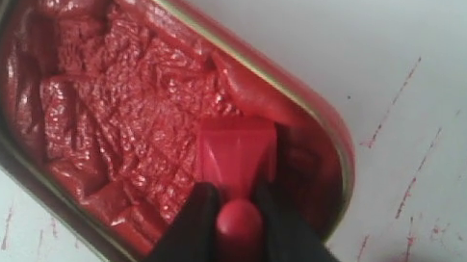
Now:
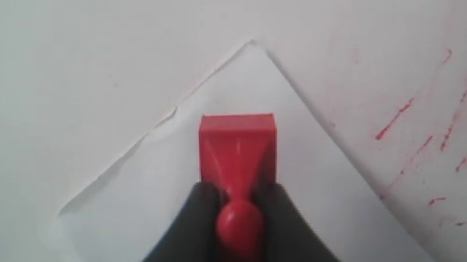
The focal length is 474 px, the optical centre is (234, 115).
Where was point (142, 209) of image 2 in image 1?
out of view
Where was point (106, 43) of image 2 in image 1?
out of view
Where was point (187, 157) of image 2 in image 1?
out of view
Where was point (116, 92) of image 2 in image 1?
out of view
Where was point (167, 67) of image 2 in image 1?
out of view
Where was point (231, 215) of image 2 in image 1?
moved
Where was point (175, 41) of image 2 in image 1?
out of view
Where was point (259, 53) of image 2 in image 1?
out of view
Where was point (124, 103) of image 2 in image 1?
out of view
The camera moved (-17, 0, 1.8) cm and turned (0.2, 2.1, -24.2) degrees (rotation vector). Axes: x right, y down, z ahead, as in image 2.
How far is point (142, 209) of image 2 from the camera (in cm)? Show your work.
Same point in image 1: out of view, so can't triangulate
Depth by eye ≈ 18.2 cm
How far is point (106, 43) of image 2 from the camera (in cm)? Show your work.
Same point in image 1: out of view, so can't triangulate
Depth by eye ≈ 17.7 cm
